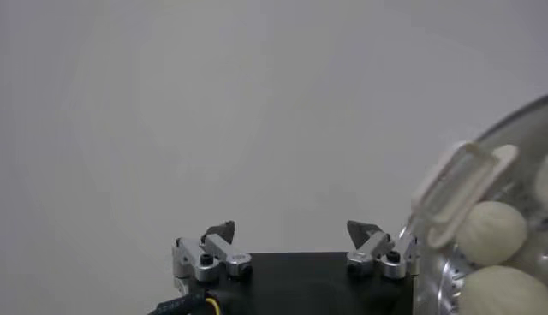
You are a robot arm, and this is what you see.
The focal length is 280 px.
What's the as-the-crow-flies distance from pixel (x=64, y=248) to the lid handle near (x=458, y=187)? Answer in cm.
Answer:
76.3 centimeters.
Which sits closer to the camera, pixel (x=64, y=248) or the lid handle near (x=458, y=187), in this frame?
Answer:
The lid handle near (x=458, y=187).
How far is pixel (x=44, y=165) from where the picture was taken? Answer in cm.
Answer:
62.3 centimeters.
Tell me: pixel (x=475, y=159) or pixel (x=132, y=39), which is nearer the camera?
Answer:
Pixel (x=475, y=159).
